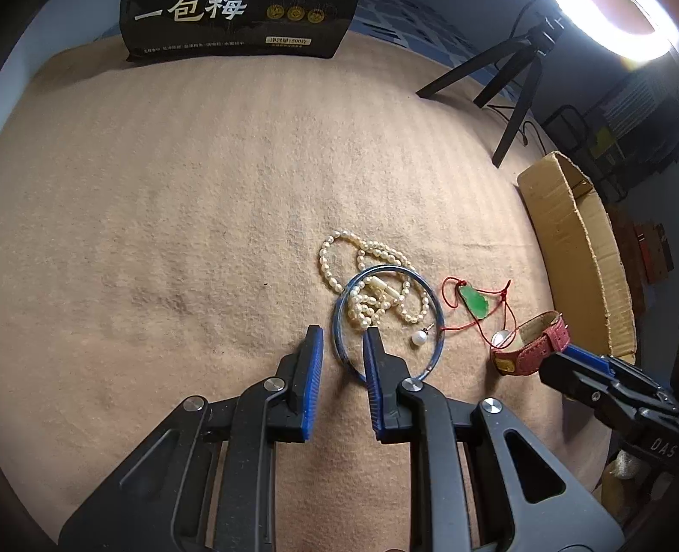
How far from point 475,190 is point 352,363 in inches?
7.37

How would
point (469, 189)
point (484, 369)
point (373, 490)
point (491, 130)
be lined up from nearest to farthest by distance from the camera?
1. point (373, 490)
2. point (484, 369)
3. point (469, 189)
4. point (491, 130)

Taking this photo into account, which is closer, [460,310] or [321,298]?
[321,298]

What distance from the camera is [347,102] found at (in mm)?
195

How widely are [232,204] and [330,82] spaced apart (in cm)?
16.1

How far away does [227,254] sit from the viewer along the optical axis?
5.08 inches

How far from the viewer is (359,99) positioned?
0.660 feet

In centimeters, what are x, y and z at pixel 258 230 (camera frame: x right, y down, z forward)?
(-4.4, -2.5, 13.8)

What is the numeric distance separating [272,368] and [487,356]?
14.3 cm

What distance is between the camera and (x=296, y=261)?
140mm

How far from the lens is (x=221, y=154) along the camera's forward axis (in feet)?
0.473

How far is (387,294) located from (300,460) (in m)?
0.104

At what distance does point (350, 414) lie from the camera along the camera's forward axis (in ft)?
0.403

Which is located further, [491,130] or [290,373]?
[491,130]

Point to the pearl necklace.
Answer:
(375, 254)

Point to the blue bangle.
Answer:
(433, 298)

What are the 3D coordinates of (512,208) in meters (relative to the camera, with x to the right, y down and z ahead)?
(0.179, -0.068, 0.224)

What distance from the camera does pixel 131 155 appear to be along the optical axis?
12.3 centimetres

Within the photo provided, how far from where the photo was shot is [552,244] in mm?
200

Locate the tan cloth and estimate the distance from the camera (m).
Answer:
[177,203], 0.127 m
